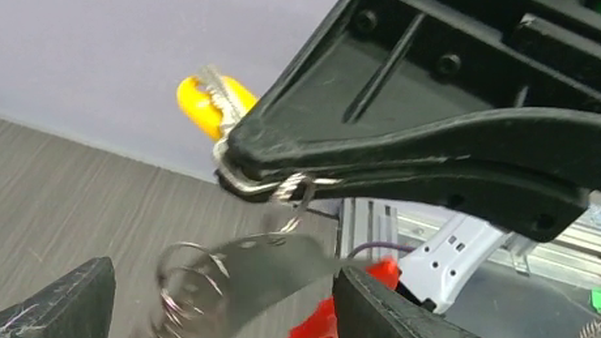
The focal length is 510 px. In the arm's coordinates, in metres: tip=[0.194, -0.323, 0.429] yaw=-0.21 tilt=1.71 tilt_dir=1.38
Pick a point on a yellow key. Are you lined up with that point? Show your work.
Yellow key: at (194, 101)
Going straight down, the gripper lands at: (222, 271)
Gap right in the picture ≈ -0.014 m
Gap up in the picture ≈ 0.033 m
Picture right, in the arm's axes = (cos(yaw), sin(yaw)) = (cos(-0.21), sin(-0.21)) = (0.978, -0.208)
Picture up, in the arm's axes = (-sin(yaw), cos(yaw)) = (0.208, 0.978)
Move = gap right * picture right + gap up * picture up = -0.014 * (0.978, -0.208) + 0.033 * (0.208, 0.978) = (-0.007, 0.035) m
Target = tip + move = (0.194, -0.323) + (-0.007, 0.035) = (0.187, -0.288) m
Distance to move = sqrt((-0.007)^2 + 0.035^2) = 0.036 m
Lined up (within 0.02 m)? 0.036 >= 0.02, so no
